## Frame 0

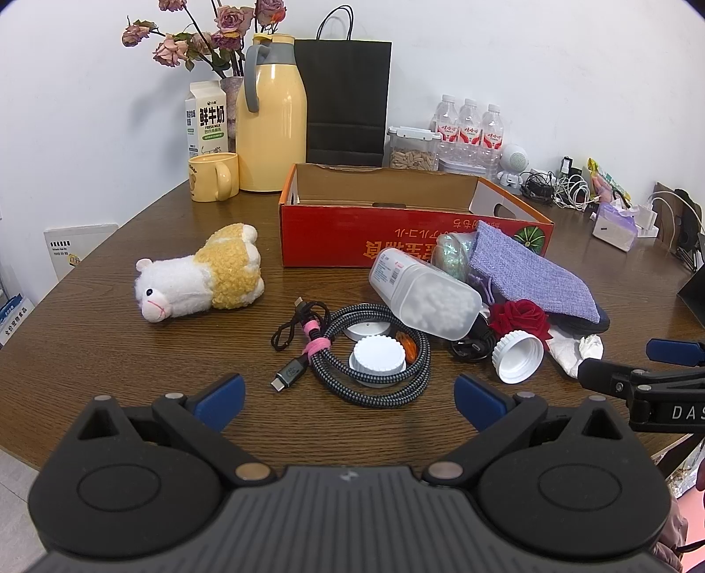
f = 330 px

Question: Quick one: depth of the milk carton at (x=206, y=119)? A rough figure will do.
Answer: Around 56 centimetres

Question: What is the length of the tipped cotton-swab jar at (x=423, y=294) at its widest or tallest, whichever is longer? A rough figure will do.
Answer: Around 10 centimetres

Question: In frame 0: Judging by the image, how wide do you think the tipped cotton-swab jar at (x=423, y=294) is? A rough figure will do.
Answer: Around 5 centimetres

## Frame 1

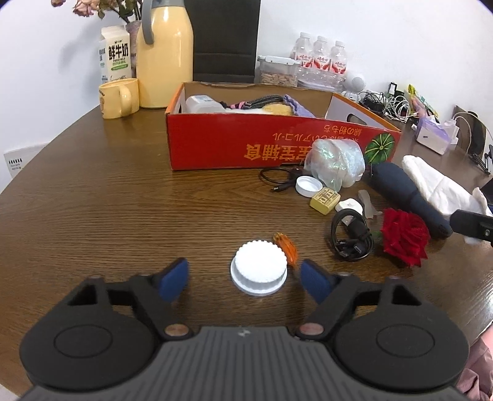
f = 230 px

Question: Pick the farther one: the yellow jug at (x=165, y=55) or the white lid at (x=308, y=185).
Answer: The yellow jug

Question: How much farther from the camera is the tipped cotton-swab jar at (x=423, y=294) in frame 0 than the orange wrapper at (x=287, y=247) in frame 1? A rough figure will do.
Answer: 5 centimetres

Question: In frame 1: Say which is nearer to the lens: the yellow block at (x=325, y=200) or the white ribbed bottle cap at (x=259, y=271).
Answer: The white ribbed bottle cap

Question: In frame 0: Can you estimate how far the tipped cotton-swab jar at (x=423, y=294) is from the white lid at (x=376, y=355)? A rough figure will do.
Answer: Around 5 centimetres

